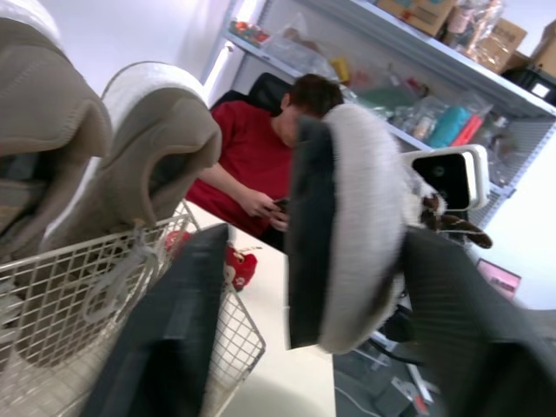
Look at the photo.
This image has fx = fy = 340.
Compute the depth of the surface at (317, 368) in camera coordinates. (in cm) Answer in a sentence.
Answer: In this image, the depth of the surface at (317, 368) is roughly 51.3 cm.
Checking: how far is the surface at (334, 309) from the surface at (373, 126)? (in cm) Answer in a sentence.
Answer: The distance separating the surface at (334, 309) and the surface at (373, 126) is roughly 5.5 cm.
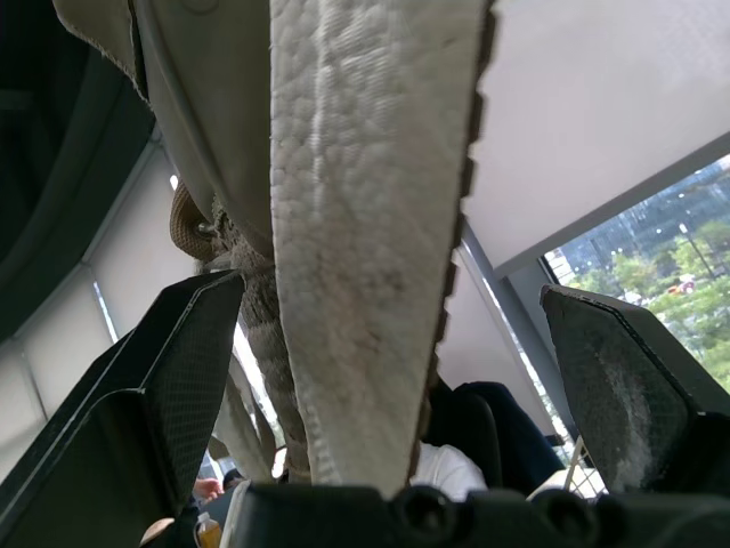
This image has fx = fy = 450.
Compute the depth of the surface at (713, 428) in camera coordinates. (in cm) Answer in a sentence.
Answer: In this image, the depth of the surface at (713, 428) is roughly 6.1 cm.
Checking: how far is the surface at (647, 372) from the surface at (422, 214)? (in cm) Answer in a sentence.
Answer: The distance separating the surface at (647, 372) and the surface at (422, 214) is roughly 4.6 cm.
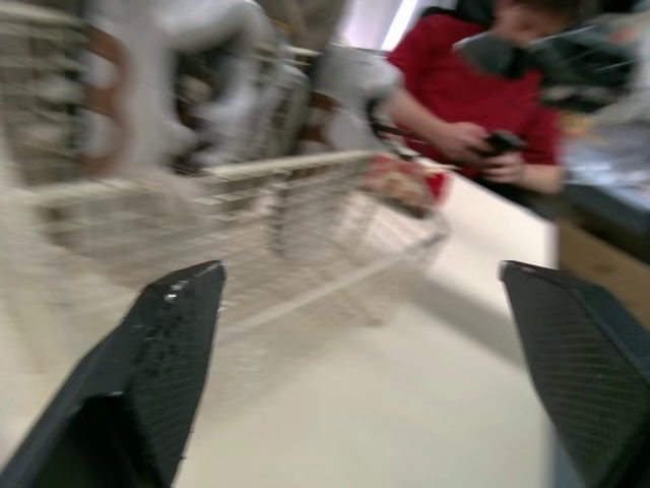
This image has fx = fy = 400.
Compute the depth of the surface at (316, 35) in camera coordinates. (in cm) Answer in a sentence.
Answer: In this image, the depth of the surface at (316, 35) is roughly 25.4 cm.
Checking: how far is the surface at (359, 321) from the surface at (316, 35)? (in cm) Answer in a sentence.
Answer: The distance separating the surface at (359, 321) and the surface at (316, 35) is roughly 22.2 cm.
